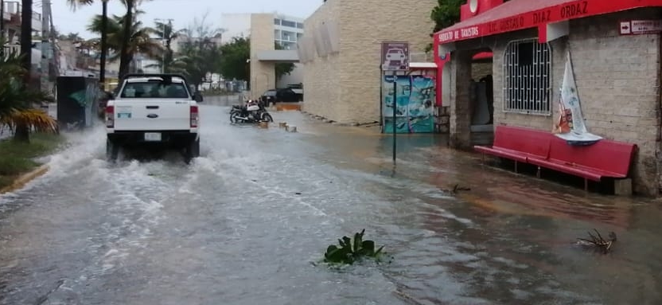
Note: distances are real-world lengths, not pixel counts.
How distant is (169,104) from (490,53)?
34.0ft

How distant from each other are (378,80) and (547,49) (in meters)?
15.6

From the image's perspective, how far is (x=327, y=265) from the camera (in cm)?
751

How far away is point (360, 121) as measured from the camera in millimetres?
30915

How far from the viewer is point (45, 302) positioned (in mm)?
6418

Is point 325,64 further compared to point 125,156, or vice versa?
point 325,64

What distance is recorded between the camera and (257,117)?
3095cm

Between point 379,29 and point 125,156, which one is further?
point 379,29

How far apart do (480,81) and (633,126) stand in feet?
43.6

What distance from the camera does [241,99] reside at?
42760 millimetres

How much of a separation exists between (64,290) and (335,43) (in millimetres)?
25612

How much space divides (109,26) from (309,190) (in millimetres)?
34383

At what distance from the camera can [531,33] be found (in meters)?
15.2

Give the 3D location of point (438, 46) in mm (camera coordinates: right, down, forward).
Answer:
(2984, -2922, 21177)

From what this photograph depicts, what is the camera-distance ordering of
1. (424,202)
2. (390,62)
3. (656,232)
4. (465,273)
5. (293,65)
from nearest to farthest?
(465,273) → (656,232) → (424,202) → (390,62) → (293,65)

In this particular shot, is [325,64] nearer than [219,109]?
Yes

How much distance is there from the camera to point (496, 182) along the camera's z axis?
44.3 feet

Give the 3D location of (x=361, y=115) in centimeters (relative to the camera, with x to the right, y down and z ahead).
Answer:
(124, -147, 3095)

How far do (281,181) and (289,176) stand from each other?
32.4 inches

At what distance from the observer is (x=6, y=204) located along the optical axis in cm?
1128

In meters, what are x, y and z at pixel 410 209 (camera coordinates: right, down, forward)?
(1.11, 0.78, 10.82)

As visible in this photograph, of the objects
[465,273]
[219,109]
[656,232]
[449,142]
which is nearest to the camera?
[465,273]

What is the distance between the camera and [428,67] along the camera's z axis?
27.3 m
